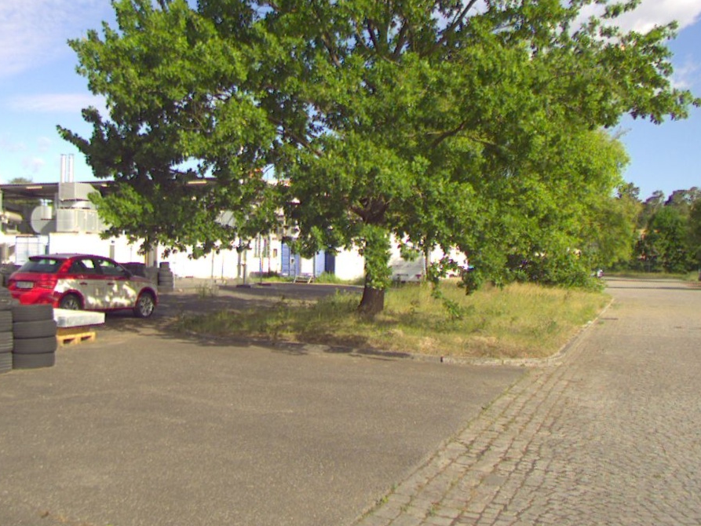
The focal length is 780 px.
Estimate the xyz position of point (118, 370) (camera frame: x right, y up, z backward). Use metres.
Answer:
(-2.88, -1.30, -9.43)

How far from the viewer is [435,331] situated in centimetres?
1405

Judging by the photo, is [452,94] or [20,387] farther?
[452,94]

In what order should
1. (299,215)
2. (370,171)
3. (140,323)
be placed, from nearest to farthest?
(370,171) → (299,215) → (140,323)

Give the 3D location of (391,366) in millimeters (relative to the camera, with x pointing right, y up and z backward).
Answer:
(548, -1408, -11263)

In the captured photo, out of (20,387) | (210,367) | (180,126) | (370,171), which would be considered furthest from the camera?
(180,126)

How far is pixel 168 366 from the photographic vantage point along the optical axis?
10023mm

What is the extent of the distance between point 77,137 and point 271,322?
494 centimetres

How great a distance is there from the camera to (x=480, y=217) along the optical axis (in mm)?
11120

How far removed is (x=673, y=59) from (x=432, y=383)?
24.6ft

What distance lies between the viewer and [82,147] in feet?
43.8

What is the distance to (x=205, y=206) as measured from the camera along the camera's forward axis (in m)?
13.9

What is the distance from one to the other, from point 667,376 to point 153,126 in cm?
913

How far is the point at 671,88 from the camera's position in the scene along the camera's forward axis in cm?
1309

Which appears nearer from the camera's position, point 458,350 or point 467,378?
point 467,378

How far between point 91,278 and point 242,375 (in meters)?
7.98

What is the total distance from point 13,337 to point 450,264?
6085 mm

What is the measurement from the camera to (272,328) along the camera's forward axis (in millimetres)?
14239

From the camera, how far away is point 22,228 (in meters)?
65.7

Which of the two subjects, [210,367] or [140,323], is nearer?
[210,367]

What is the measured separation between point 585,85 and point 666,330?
926 centimetres

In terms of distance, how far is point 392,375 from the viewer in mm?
10250

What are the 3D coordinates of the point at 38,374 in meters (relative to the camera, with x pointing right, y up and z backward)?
(-3.73, -1.30, -8.92)
